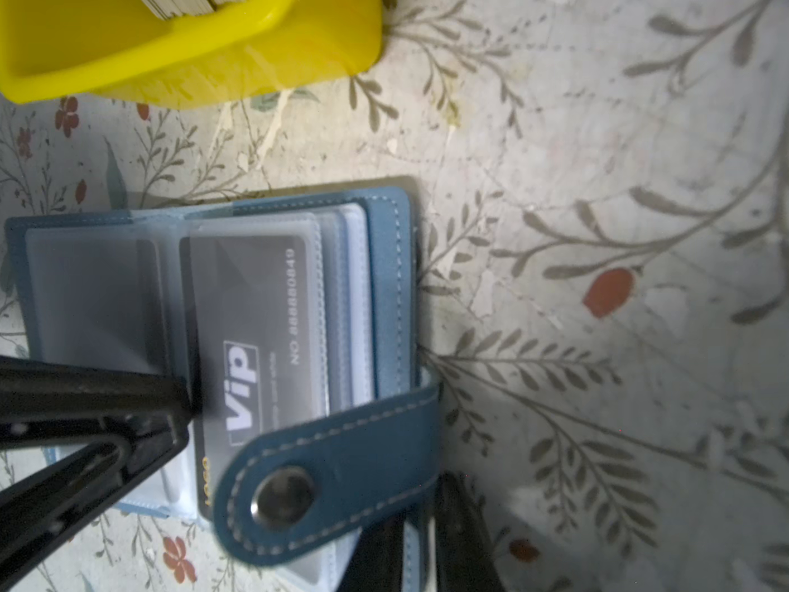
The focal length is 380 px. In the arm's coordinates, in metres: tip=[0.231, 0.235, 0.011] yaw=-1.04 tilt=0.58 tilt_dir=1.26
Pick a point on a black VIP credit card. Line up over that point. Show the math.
Black VIP credit card: at (251, 280)
Spot straight below the gripper: (425, 496)
Error right in the image ~ -0.042 m
Error up in the image ~ 0.050 m
Image right, in the arm's axes = (cos(yaw), sin(yaw)) = (cos(-1.04), sin(-1.04)) = (0.506, -0.862)
Image up, in the arm's axes = (-sin(yaw), cos(yaw)) = (0.862, 0.506)
Move = error right * image right + error up * image up = -0.042 * (0.506, -0.862) + 0.050 * (0.862, 0.506) = (0.022, 0.062) m
Goal = tip + move = (0.231, 0.235) + (0.022, 0.062) = (0.253, 0.297) m
Length of the move = sqrt(0.022**2 + 0.062**2) = 0.066 m
Lined up already (within 0.02 m)? 0.066 >= 0.02, so no
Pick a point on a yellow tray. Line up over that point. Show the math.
Yellow tray: at (76, 35)
Spot straight below the gripper: (425, 496)
Error right in the image ~ -0.087 m
Error up in the image ~ 0.110 m
Image right, in the arm's axes = (cos(yaw), sin(yaw)) = (cos(-1.04), sin(-1.04)) = (0.506, -0.862)
Image up, in the arm's axes = (-sin(yaw), cos(yaw)) = (0.862, 0.506)
Move = error right * image right + error up * image up = -0.087 * (0.506, -0.862) + 0.110 * (0.862, 0.506) = (0.051, 0.131) m
Goal = tip + move = (0.231, 0.235) + (0.051, 0.131) = (0.282, 0.366) m
Length of the move = sqrt(0.051**2 + 0.131**2) = 0.141 m
Lined up already (within 0.02 m)? 0.141 >= 0.02, so no
